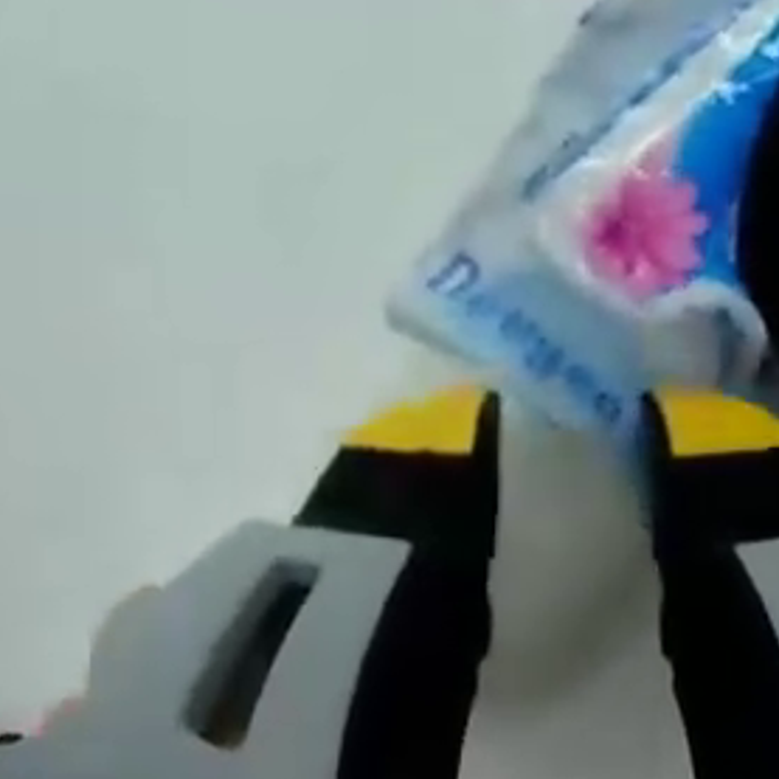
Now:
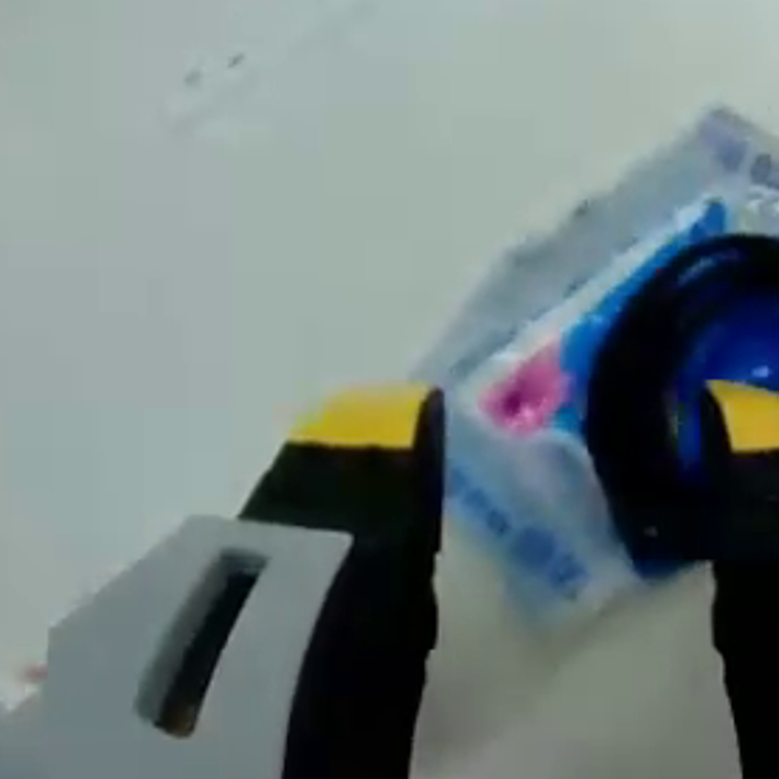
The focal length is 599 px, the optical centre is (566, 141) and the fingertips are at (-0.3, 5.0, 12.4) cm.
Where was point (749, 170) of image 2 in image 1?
out of view
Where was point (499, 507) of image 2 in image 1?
[609, 389]
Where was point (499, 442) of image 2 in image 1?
[601, 299]
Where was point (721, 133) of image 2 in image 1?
out of view
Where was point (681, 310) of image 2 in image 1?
out of view
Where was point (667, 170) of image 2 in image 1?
out of view
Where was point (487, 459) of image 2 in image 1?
[588, 324]
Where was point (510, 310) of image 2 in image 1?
[598, 96]
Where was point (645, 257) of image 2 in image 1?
[774, 16]
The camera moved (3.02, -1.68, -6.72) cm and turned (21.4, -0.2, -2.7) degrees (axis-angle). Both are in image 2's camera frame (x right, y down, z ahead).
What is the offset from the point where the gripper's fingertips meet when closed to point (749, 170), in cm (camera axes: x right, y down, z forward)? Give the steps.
Same point in image 1: out of view, so can't triangulate
Depth by eye ~ 26.4 cm
Right of the camera ~ 8.3 cm
Down from the camera ~ 1.3 cm
From the fingertips = (right, down, depth) - fingertips = (8.3, 1.3, 26.4) - (-0.3, 5.0, 12.4) = (8.6, -3.7, 14.0) cm
Between the fingers? no
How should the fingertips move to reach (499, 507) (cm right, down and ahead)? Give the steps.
Same point in image 1: (609, 389)
Lens distortion: too large to triangulate
Depth by eye ~ 17.0 cm
Right of the camera ~ -2.2 cm
Down from the camera ~ 12.1 cm
From the fingertips = (right, down, depth) - fingertips = (-2.2, 12.1, 17.0) - (-0.3, 5.0, 12.4) = (-1.9, 7.1, 4.6) cm
Between the fingers? no
